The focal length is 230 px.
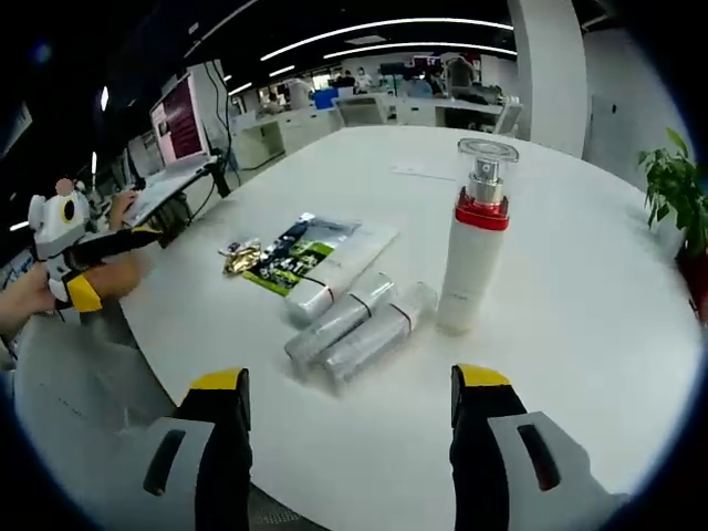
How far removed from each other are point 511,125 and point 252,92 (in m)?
5.62

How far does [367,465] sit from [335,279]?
0.18m

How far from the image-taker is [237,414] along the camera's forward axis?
0.229ft

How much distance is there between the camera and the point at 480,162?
0.11 meters

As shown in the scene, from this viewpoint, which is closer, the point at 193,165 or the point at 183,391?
the point at 183,391

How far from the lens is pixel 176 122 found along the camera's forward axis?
40.9cm

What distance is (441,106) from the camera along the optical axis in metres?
1.75

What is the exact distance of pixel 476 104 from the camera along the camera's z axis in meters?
1.91

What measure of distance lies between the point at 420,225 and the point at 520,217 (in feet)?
0.62

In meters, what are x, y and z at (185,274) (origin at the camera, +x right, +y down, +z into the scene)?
(-0.302, 0.015, 0.355)

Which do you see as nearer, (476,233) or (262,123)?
(476,233)

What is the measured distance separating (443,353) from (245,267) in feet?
0.95

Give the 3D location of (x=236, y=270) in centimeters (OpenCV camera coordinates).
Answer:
(-17.2, 0.5, 32.8)

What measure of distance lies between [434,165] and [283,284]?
0.45 meters

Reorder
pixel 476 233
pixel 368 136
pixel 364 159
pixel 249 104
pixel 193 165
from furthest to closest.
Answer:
pixel 249 104 > pixel 368 136 > pixel 364 159 > pixel 193 165 > pixel 476 233

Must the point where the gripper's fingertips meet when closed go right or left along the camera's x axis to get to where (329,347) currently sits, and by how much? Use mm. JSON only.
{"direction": "left", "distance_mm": 29}

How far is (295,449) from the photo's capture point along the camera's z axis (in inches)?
5.83

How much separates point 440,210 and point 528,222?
0.16m

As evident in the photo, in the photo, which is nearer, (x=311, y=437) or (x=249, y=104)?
(x=311, y=437)

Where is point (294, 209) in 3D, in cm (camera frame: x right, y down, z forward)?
(-10.7, -11.2, 44.1)

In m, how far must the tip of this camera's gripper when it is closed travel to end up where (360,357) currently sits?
0.05

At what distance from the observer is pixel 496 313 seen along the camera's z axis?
21.0 cm

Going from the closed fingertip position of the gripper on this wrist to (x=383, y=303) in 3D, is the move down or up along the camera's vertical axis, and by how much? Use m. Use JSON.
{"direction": "up", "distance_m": 0.020}

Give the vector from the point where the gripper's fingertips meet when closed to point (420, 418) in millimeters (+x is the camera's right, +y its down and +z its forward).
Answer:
(47, 68, 27)

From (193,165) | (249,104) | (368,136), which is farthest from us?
(249,104)

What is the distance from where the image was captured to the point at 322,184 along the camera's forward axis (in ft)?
1.69

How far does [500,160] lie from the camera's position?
102mm
